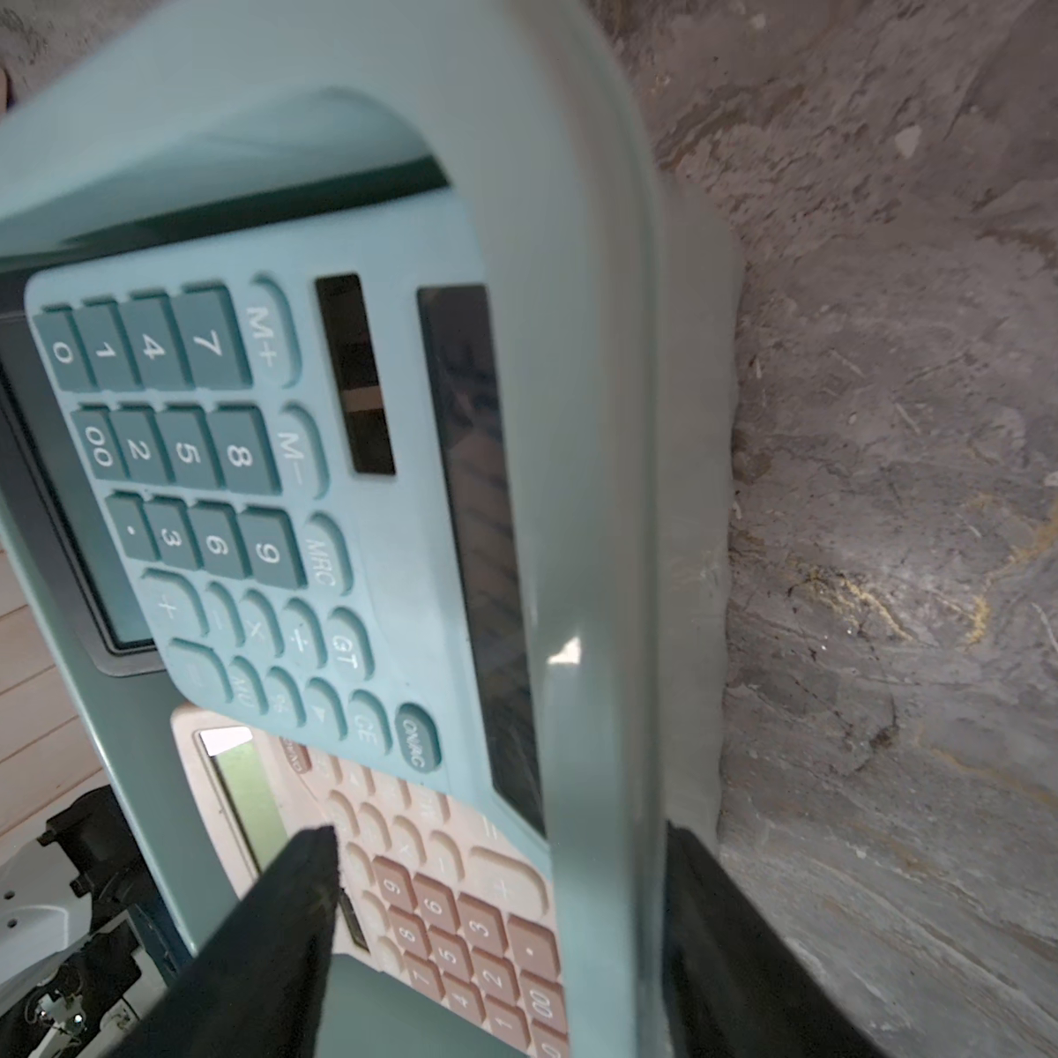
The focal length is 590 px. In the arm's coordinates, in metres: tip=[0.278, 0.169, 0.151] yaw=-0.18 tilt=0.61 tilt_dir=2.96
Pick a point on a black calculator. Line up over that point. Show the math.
Black calculator: at (49, 479)
Going straight down, the gripper lands at: (742, 520)
Offset right in the image ~ -0.152 m
Offset up in the image ~ 0.024 m
Image right, in the arm's axes = (cos(yaw), sin(yaw)) = (cos(-0.18), sin(-0.18)) = (0.984, -0.179)
Image up, in the arm's axes = (-sin(yaw), cos(yaw)) = (0.179, 0.984)
Move = offset right * image right + offset up * image up = -0.152 * (0.984, -0.179) + 0.024 * (0.179, 0.984) = (-0.145, 0.051) m
Goal = tip + move = (0.278, 0.169) + (-0.145, 0.051) = (0.133, 0.220) m
Distance to move = sqrt((-0.145)**2 + 0.051**2) = 0.154 m
Lined up before moving (within 0.02 m)? 0.154 >= 0.02, so no
